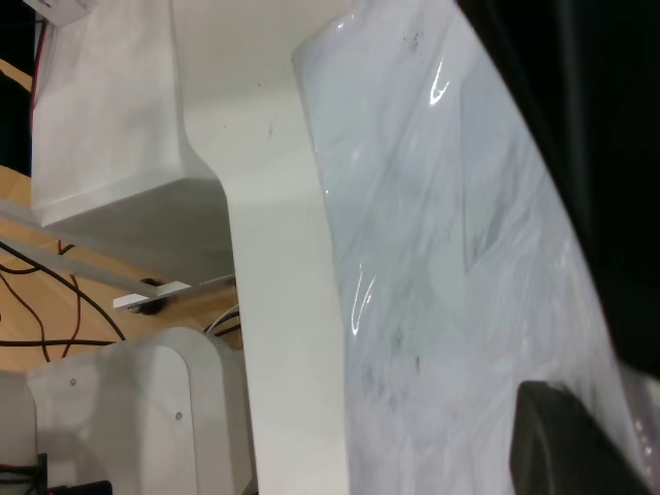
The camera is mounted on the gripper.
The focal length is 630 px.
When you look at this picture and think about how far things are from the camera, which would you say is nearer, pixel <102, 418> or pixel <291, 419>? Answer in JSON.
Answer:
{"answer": "pixel <291, 419>"}
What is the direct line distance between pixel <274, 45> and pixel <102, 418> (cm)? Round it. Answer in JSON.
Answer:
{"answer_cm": 48}
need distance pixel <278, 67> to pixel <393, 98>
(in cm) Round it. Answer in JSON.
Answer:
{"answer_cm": 9}
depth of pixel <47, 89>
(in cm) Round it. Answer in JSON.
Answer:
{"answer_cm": 102}
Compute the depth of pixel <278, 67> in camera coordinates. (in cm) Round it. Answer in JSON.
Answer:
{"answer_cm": 41}
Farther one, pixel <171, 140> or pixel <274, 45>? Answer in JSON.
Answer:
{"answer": "pixel <171, 140>"}
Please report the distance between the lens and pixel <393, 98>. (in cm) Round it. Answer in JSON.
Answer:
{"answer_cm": 35}
